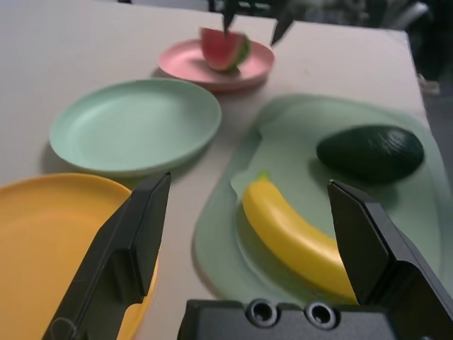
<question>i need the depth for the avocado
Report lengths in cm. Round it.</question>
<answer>Depth: 24 centimetres.</answer>
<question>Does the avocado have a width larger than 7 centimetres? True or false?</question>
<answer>False.</answer>
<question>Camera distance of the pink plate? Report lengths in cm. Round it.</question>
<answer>The depth is 49 centimetres.</answer>
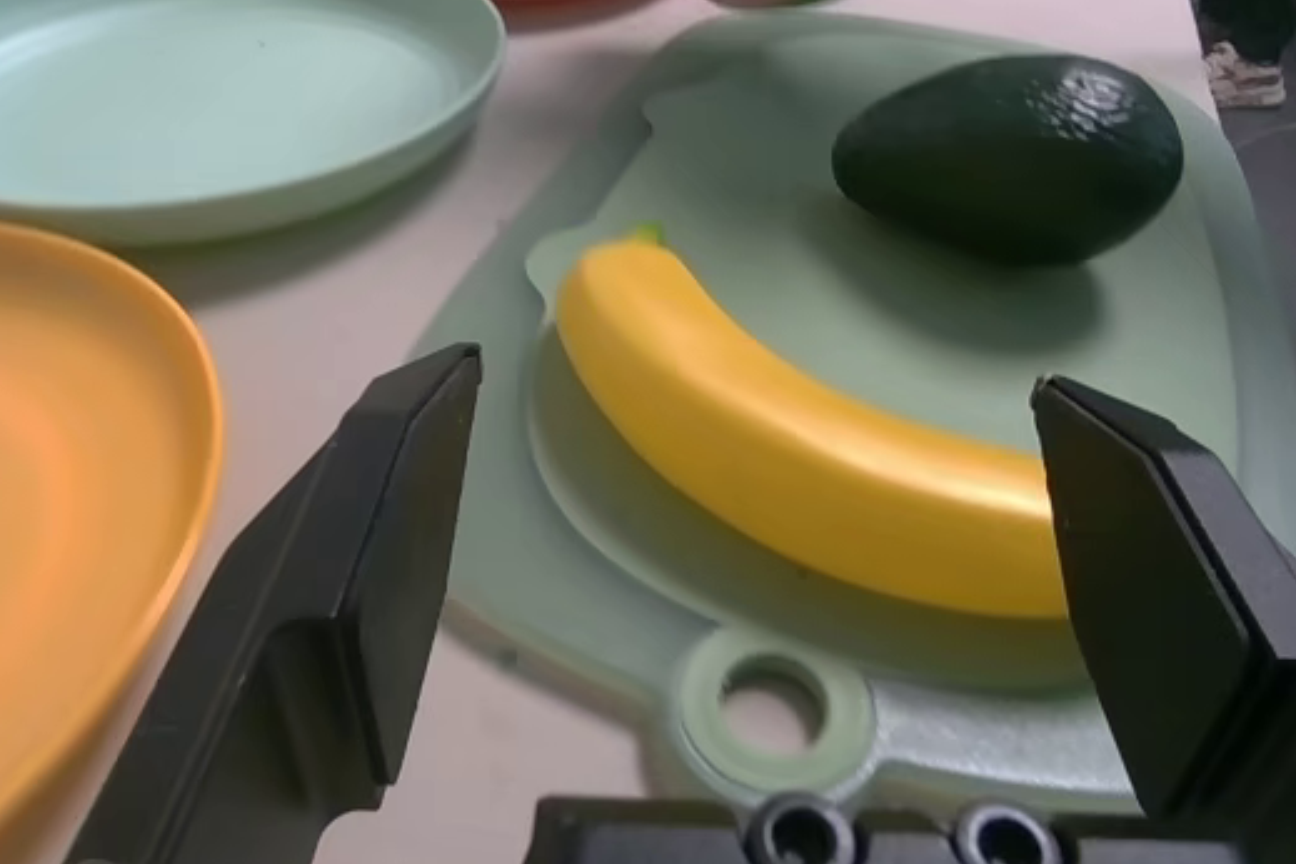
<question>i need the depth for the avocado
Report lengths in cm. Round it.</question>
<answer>Depth: 25 centimetres.</answer>
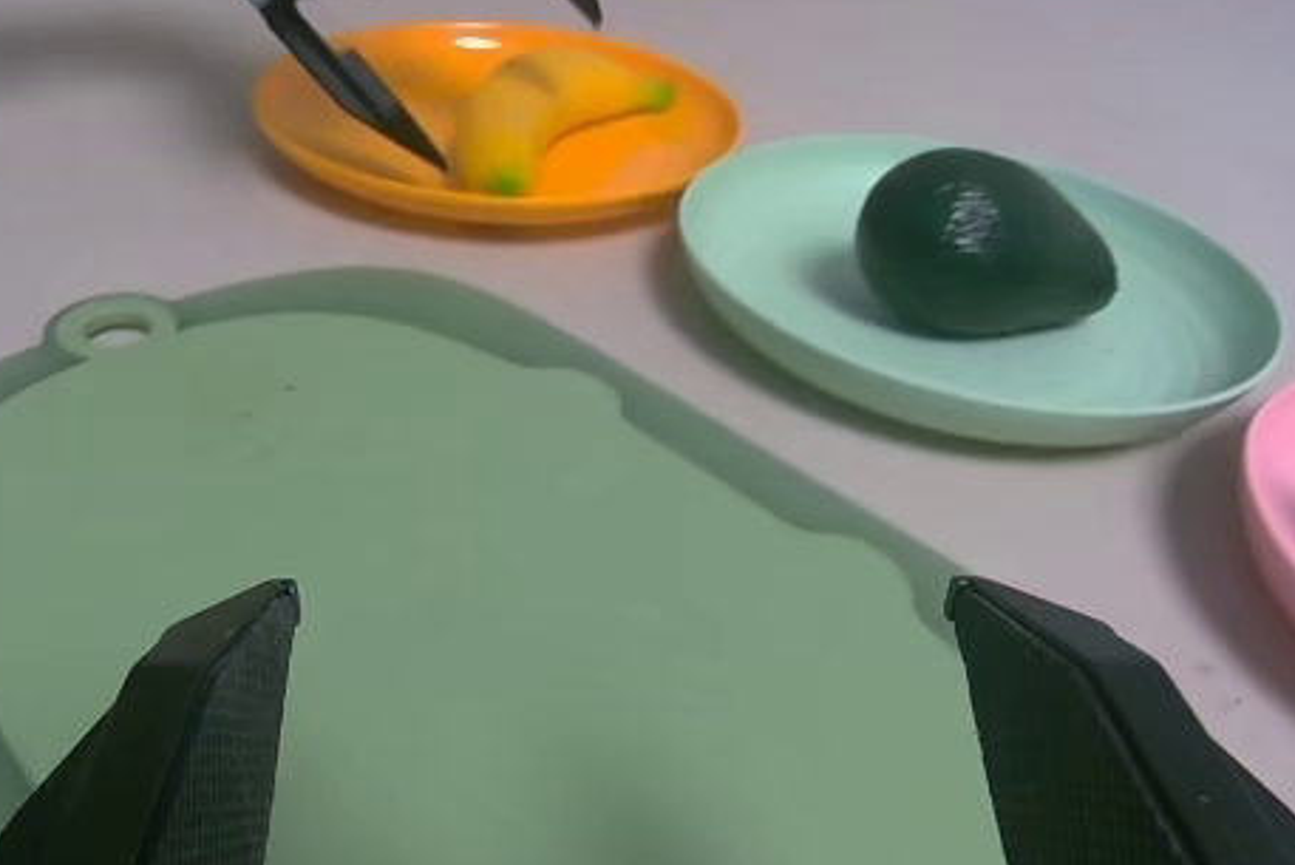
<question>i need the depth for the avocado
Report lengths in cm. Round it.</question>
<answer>Depth: 31 centimetres.</answer>
